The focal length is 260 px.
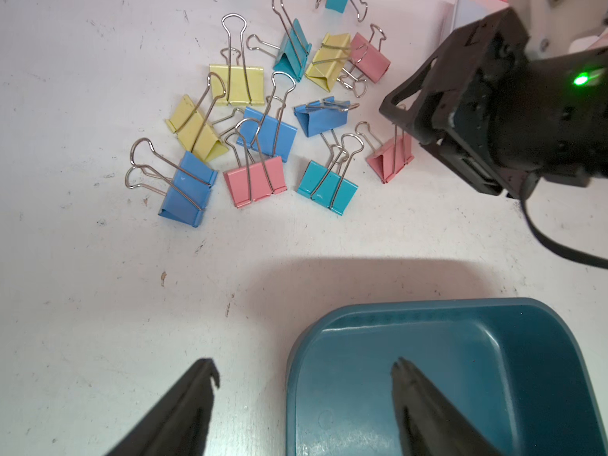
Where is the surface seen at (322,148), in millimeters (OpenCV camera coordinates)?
(20, -79, 281)

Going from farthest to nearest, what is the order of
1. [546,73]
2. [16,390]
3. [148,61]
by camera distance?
[148,61], [16,390], [546,73]

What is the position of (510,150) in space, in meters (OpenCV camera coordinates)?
(0.120, -0.042, 0.154)

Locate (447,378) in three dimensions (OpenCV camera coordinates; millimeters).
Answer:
(132, 129, 244)

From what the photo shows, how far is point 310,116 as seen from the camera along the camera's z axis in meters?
0.26

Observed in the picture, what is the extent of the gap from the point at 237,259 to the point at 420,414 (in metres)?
0.18

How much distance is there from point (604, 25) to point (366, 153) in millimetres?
180

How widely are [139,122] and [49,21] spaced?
122mm

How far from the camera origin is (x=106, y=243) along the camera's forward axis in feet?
0.67

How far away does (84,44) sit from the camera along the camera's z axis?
0.789 ft

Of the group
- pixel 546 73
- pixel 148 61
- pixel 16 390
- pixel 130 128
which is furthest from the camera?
pixel 148 61

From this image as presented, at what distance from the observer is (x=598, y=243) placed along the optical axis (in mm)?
353

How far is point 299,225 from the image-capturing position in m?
0.25

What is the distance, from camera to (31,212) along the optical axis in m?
0.20

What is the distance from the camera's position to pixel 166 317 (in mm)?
202

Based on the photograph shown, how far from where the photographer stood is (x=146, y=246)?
212 mm

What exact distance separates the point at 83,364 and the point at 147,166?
148mm

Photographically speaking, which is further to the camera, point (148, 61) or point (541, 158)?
point (148, 61)

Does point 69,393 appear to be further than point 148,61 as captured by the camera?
No

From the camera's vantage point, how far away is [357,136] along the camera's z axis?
29.8cm

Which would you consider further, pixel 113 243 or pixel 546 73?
pixel 113 243

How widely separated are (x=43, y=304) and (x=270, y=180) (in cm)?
18.9

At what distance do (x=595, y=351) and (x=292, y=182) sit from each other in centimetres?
38.8
